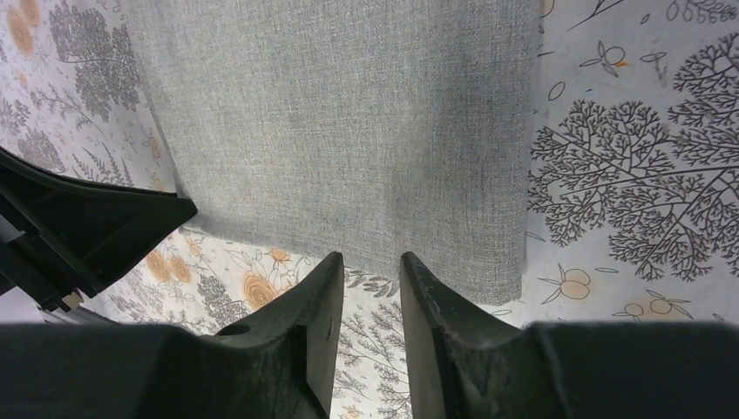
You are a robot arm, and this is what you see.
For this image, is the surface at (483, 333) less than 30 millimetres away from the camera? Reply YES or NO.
NO
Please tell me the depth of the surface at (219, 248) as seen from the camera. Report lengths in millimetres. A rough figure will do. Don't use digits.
Two hundred ninety-five millimetres
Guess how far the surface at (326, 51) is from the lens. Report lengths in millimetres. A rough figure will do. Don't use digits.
One hundred seventy-eight millimetres
